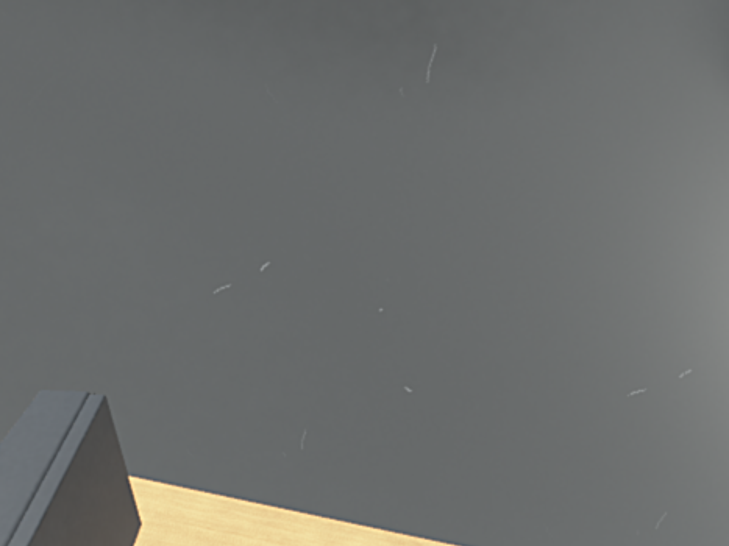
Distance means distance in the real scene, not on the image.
Input: From the spot at pixel (361, 85), how far is the spot at pixel (509, 304)?
Output: They're about 101 mm apart.
Input: Could you figure out which of the spot at pixel (208, 214) and the spot at pixel (695, 456) is farther away?
Output: The spot at pixel (695, 456) is further.
Input: What's the spatial distance between the spot at pixel (208, 214) and the spot at pixel (695, 456)?
Output: approx 229 mm
Input: Find the distance between the spot at pixel (540, 36) and the camera.
Output: 215 mm, roughly.
Input: Work out how far the spot at pixel (686, 437) is from the camera's viewpoint.
Output: That's 303 mm.
Input: Between the spot at pixel (445, 498) and the spot at pixel (509, 304), which is nearer the lens?
Output: The spot at pixel (509, 304) is closer to the camera.
Input: depth from camera for the spot at pixel (361, 85)
Output: Close to 225 mm.
